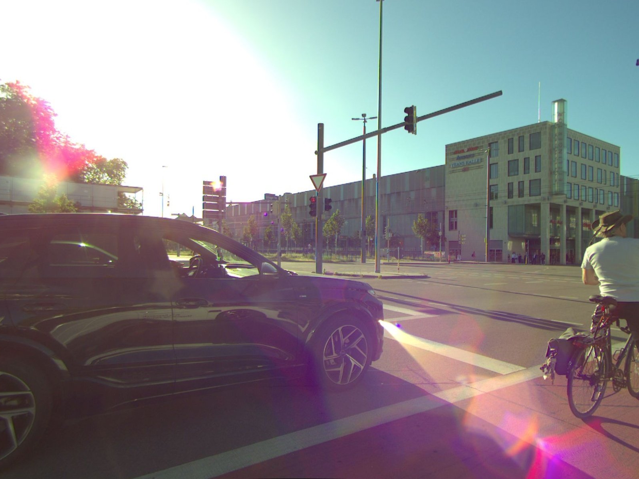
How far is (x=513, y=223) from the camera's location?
2573 inches

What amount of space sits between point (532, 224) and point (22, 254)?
73753 mm

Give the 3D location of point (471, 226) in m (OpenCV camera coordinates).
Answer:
(26.68, -2.10, 70.84)

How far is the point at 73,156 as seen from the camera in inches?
2013

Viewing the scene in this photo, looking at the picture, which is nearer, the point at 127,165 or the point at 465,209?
the point at 127,165

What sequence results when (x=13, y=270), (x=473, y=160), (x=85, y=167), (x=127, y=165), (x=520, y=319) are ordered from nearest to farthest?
(x=13, y=270) < (x=520, y=319) < (x=85, y=167) < (x=127, y=165) < (x=473, y=160)

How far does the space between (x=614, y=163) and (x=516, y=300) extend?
84.4m

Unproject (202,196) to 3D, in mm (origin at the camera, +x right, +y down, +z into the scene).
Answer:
(-9709, -3449, 32103)

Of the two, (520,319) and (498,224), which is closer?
(520,319)

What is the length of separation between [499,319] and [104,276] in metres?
7.35

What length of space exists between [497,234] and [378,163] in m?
54.2

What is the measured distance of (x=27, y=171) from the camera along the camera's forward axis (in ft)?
157

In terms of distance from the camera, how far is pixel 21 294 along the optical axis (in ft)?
7.99

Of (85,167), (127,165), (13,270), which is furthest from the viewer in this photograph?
(127,165)

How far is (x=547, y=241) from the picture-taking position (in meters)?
74.9

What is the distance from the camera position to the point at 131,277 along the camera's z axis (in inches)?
113

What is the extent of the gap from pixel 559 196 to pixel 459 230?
614 inches

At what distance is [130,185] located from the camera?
155 feet

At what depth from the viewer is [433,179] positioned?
77.4 metres

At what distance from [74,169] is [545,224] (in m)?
73.1

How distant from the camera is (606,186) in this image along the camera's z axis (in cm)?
7479

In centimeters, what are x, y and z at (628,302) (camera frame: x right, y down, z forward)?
(273, 54, 362)
